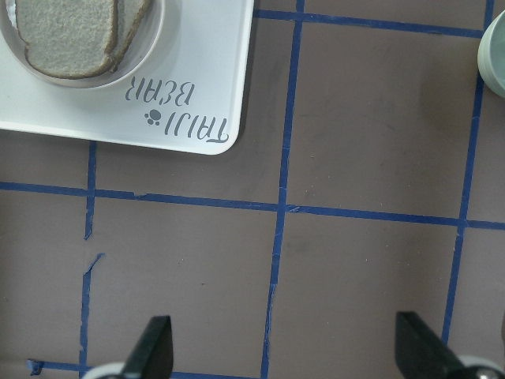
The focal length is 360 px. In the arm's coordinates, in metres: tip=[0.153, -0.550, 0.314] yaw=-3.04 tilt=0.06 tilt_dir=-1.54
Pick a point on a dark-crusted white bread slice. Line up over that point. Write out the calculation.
Dark-crusted white bread slice: pixel (69, 35)
Where the gripper would land: (263, 225)
Error right in the image ≈ -0.223 m
Error up in the image ≈ 0.230 m
Image right, in the arm's axes = (cos(yaw), sin(yaw)) = (cos(-3.04), sin(-3.04)) = (-0.995, -0.101)
Image up, in the arm's axes = (-sin(yaw), cos(yaw)) = (0.101, -0.995)
Move = error right * image right + error up * image up = -0.223 * (-0.995, -0.101) + 0.230 * (0.101, -0.995) = (0.245, -0.206) m
Goal = tip + move = (0.153, -0.550) + (0.245, -0.206) = (0.398, -0.756) m
Length of the move = sqrt(0.245^2 + (-0.206)^2) = 0.320 m
Lined up before moving (within 0.02 m)? 0.320 >= 0.02, so no
